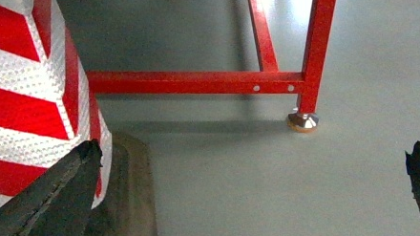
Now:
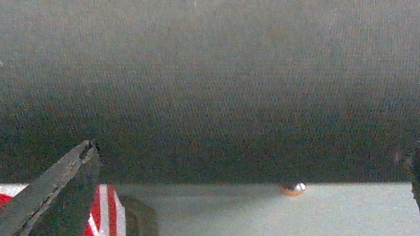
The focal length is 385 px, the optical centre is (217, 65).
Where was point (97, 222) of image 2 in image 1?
[69, 121]
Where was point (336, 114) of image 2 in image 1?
out of view
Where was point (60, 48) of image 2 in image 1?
out of view
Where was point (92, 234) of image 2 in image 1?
[61, 136]
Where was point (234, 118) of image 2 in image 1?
out of view
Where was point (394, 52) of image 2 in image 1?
out of view
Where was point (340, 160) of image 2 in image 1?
out of view
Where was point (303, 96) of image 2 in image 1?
out of view
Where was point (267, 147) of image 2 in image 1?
out of view
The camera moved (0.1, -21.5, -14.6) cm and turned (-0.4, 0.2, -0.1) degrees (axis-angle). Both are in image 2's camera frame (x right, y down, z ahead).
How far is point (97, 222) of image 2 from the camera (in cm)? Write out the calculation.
Same point in image 1: (69, 121)
Lens distortion: small
Corrected for the turn = (69, 121) rotated by (0.4, -0.2, 0.1) degrees = (68, 118)
Shift in y = 118 - 222 = -104 px
Pixels from centre = 118 - 65 = 53 px
Depth = (focal length * move down - pixels from centre * move ahead) / shift = (385 * (-21.5) - 53 * (-14.6)) / (-104) = (-8277.5 - (-773.8)) / (-104) = -7503.7 / (-104) = 72.2 cm
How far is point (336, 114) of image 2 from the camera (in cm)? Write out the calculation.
Same point in image 1: out of view, so can't triangulate
Estimated depth: about 19.0 cm
